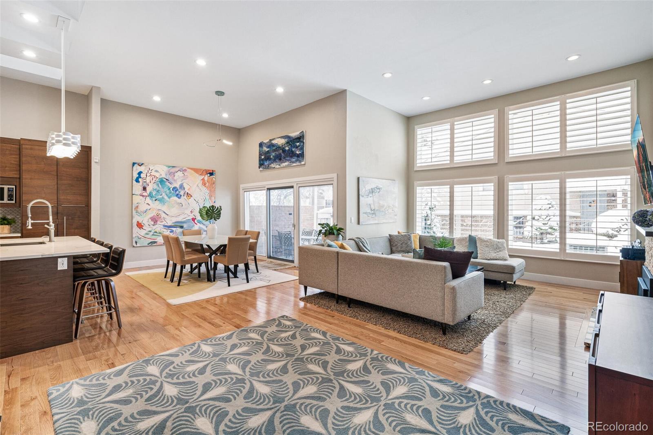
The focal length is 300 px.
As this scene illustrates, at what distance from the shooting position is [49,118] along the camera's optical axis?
5.62 m

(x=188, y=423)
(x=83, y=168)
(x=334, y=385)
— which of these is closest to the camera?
(x=188, y=423)

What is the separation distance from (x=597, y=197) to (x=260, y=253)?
23.4ft

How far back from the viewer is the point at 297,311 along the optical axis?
151 inches

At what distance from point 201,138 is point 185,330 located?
5.80m

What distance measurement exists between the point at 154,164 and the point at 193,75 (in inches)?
106

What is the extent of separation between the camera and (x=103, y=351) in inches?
108

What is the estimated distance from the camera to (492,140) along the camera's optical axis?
239 inches

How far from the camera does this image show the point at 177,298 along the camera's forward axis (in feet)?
14.2

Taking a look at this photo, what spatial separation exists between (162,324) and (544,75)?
22.7 ft

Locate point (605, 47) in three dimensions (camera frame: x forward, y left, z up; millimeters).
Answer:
(4203, -3964, 2418)

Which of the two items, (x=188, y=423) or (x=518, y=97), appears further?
(x=518, y=97)

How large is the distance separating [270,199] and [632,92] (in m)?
7.11

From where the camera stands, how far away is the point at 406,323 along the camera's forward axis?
3387mm

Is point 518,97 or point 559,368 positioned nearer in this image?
point 559,368

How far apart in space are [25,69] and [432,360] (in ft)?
24.5

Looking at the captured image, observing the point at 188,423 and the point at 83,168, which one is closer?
the point at 188,423

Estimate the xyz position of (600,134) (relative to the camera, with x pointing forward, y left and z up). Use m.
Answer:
(4.93, -4.56, 1.38)

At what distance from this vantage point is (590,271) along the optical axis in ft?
16.4

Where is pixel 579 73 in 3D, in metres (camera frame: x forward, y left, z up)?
(4.98, -4.25, 2.43)

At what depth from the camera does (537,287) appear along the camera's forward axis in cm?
504

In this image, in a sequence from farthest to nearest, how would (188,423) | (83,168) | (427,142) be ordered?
(427,142), (83,168), (188,423)

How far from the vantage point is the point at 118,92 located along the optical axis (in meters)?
5.88
